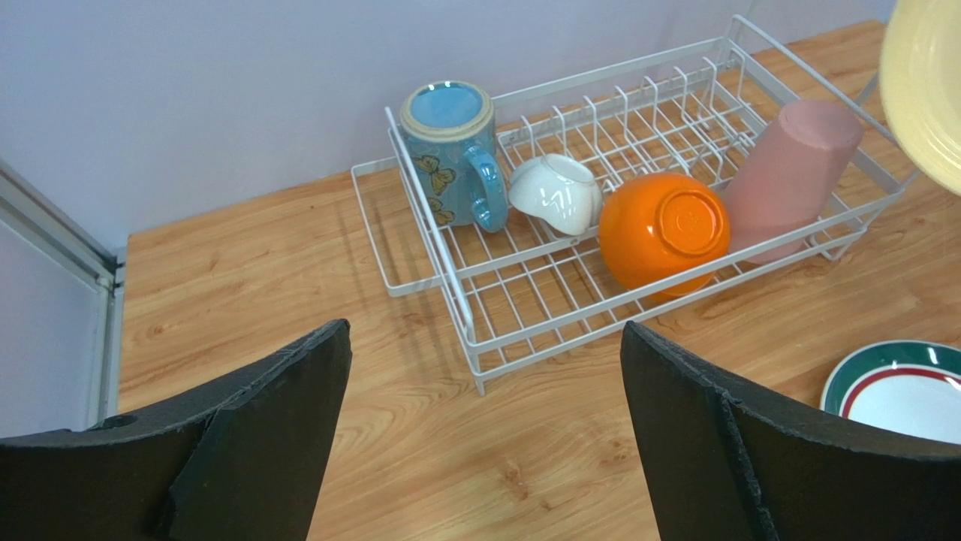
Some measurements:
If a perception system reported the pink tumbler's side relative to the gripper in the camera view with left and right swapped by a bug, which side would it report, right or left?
left

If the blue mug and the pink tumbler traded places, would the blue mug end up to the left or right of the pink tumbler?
right

